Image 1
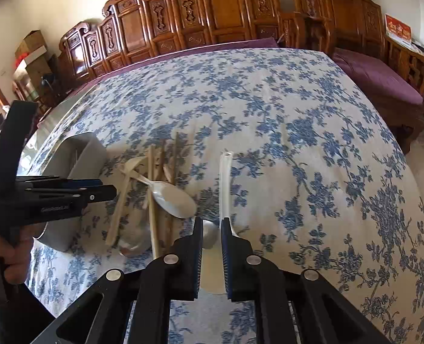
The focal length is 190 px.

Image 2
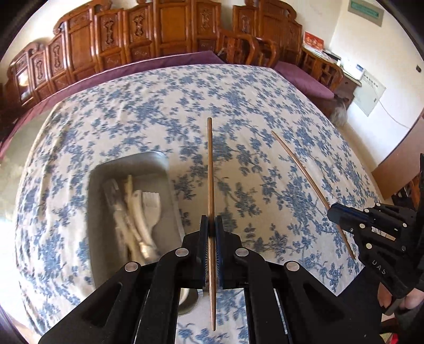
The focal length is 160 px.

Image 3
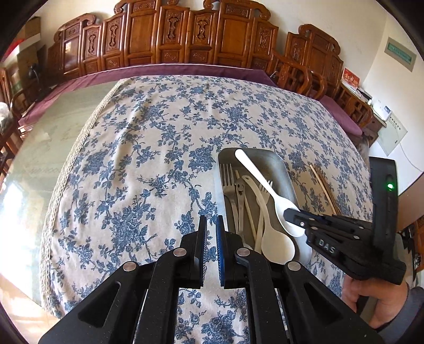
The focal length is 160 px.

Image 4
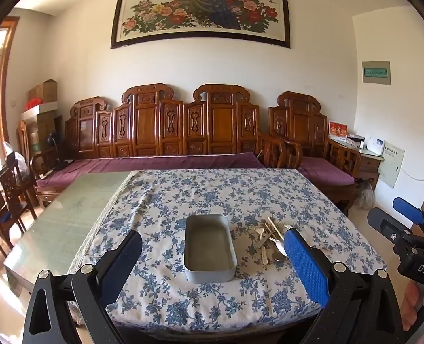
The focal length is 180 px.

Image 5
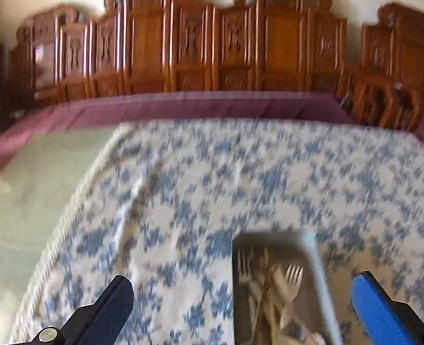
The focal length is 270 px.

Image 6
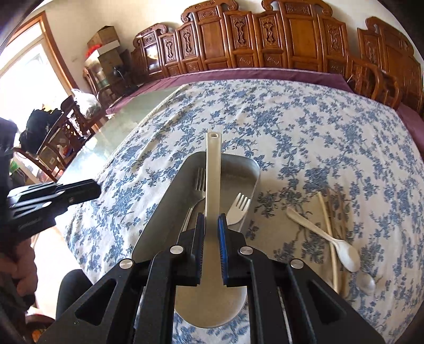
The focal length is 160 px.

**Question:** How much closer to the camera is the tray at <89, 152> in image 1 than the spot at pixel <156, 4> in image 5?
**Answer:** 97.9cm

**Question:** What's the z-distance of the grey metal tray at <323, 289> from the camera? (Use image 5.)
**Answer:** 30.9cm

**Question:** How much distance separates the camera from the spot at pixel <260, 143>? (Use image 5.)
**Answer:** 70.0cm

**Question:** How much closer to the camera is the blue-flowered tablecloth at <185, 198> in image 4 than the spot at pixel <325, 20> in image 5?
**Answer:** 47.9cm

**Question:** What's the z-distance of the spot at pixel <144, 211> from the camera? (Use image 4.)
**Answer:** 61.3cm

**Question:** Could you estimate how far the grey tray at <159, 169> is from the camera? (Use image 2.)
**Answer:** 24.5cm

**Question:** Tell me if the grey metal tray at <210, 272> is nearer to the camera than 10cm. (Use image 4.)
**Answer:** no

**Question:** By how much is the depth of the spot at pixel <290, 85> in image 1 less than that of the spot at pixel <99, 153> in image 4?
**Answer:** 121.2cm

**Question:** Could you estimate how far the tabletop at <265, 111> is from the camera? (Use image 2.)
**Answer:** 38.2cm

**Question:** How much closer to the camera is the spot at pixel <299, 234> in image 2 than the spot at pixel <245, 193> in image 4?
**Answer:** 52.7cm

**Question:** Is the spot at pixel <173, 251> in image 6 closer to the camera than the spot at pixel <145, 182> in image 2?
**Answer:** yes

